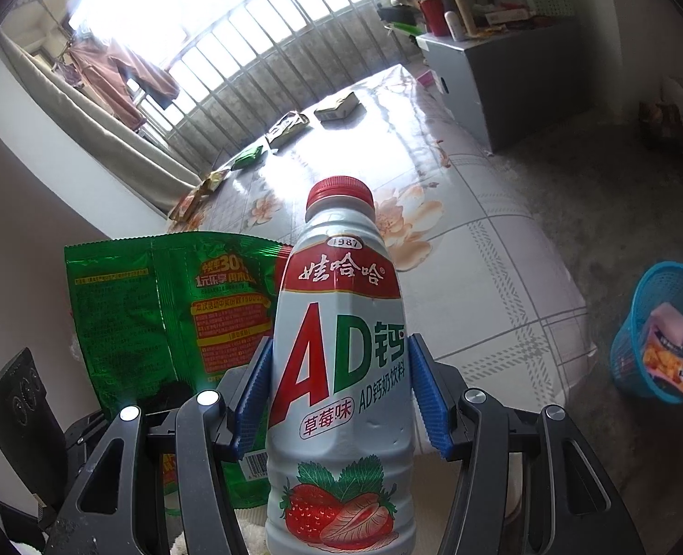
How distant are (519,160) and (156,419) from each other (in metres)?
1.031

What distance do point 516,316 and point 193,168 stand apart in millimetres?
2559

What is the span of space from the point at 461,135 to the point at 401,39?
191.5 cm

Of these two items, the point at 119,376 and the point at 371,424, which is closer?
the point at 371,424

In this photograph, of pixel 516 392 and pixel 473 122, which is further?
pixel 473 122

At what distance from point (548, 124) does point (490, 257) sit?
0.987 metres

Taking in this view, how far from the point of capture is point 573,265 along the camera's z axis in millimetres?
530

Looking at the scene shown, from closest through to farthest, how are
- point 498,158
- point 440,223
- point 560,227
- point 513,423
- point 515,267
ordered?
1. point 513,423
2. point 515,267
3. point 440,223
4. point 560,227
5. point 498,158

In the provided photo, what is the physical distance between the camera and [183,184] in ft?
4.058

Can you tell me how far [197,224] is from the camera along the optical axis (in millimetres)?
535

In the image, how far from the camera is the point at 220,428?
6.8 cm

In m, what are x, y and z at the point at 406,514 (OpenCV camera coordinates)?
(0.023, 0.086, 0.074)

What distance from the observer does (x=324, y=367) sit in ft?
0.308

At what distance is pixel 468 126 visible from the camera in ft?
2.935

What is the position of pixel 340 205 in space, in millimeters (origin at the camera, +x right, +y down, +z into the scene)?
(0, -37, 142)

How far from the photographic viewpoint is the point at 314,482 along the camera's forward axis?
0.075m

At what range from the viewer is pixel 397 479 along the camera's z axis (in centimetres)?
7.9

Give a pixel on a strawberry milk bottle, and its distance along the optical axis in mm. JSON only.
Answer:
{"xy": [342, 362], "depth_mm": 94}
